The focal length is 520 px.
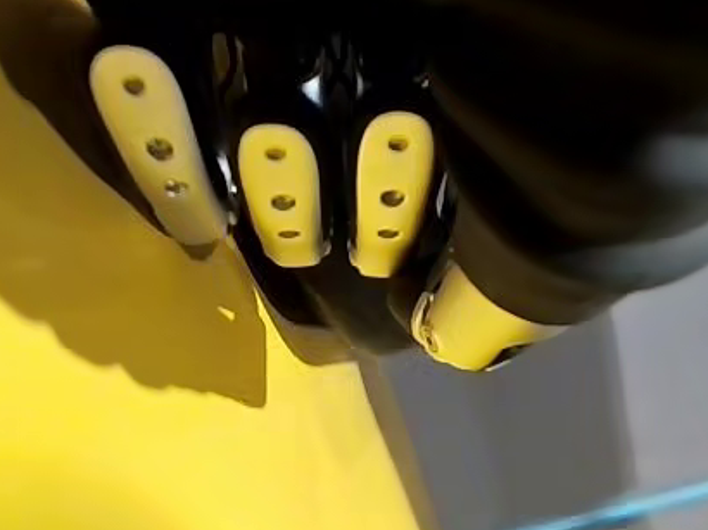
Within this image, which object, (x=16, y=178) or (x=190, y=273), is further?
(x=190, y=273)

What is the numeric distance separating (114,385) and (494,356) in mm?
76

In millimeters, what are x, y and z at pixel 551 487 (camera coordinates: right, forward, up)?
(276, 679, -308)

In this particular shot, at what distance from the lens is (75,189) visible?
0.331 ft

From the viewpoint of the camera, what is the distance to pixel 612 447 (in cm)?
68.2

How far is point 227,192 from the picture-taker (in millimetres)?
102

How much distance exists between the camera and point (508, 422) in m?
0.69

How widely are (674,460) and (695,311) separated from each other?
0.21 meters

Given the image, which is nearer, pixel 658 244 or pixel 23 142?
pixel 658 244

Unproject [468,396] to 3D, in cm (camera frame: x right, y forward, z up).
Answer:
(15.9, 68.8, -17.9)

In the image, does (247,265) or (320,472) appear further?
(247,265)

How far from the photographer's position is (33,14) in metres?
0.10

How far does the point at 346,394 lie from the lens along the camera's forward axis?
0.15 metres

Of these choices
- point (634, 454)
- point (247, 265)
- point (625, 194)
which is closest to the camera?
point (625, 194)

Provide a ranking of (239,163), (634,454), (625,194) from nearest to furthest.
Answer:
(625,194) < (239,163) < (634,454)

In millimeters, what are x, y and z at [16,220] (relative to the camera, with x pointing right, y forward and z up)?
(-59, 95, 8)

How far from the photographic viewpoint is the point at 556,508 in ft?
2.22

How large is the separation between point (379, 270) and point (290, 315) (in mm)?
25

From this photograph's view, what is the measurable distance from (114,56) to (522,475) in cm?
73.5

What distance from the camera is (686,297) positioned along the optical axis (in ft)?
2.28

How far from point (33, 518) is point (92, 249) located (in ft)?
0.17

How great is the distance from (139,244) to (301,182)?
4.6 cm

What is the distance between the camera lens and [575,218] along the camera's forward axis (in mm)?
61
